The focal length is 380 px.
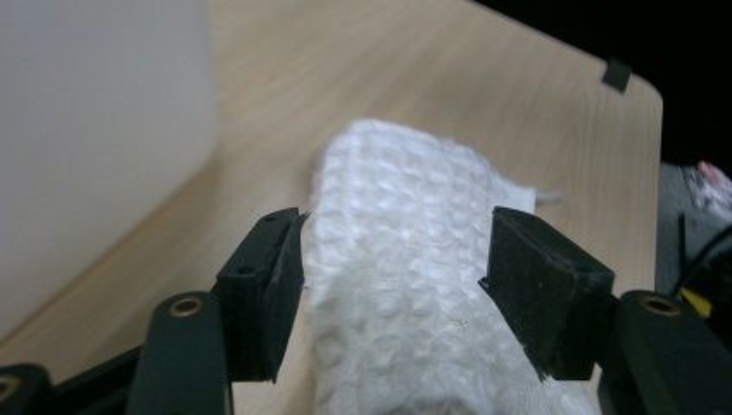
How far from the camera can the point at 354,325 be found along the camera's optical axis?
14.9 cm

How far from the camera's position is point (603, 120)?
283 millimetres

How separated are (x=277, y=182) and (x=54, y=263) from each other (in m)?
0.095

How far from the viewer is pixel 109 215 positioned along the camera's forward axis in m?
0.146

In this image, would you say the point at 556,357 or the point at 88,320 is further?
the point at 88,320

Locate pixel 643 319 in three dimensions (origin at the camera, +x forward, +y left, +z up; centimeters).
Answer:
(6.1, -4.5, -1.8)

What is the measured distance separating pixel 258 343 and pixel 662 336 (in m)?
0.067

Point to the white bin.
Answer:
(95, 147)

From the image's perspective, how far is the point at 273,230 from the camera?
0.283 feet

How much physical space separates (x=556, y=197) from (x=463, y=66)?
125mm

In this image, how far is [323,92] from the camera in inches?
9.38

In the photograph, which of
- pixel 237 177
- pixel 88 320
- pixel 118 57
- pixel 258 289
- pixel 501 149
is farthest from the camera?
pixel 501 149

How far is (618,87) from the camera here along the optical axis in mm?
315

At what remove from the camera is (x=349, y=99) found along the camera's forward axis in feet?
0.785

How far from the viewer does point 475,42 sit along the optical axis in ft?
1.014

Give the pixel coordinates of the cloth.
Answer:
(415, 277)

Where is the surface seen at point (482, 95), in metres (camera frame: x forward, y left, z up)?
(0.269, -0.084, 0.080)

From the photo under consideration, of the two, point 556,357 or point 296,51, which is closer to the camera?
point 556,357
